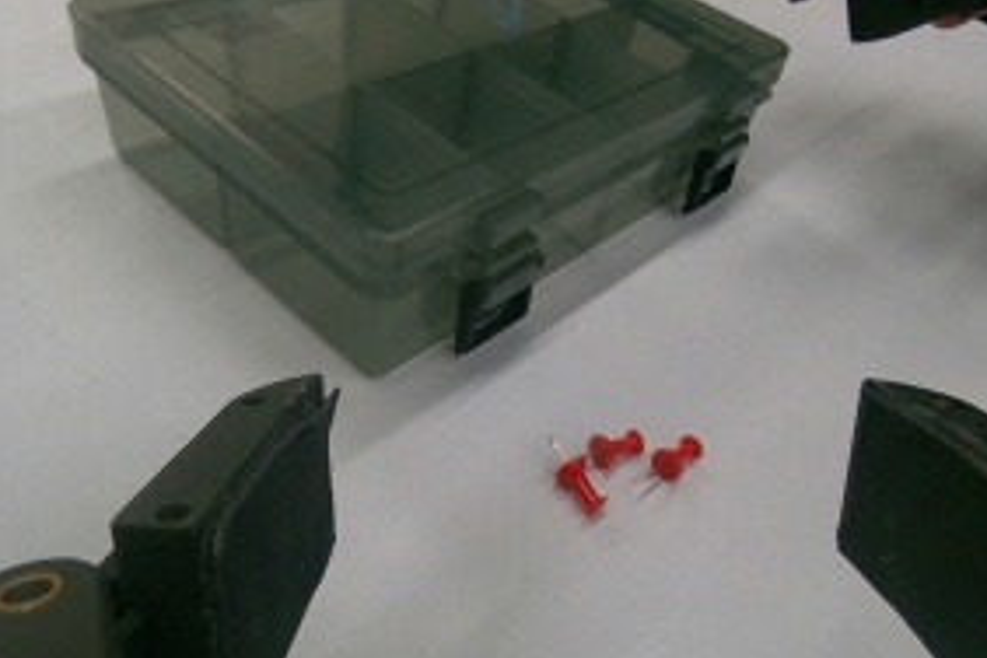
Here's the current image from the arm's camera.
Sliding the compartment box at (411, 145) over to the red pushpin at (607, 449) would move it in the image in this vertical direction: down.
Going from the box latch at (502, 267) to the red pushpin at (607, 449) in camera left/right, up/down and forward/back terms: 1.1 in to the right, 1.8 in down and 0.1 in back.
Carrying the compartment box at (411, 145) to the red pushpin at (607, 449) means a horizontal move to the right in the frame.
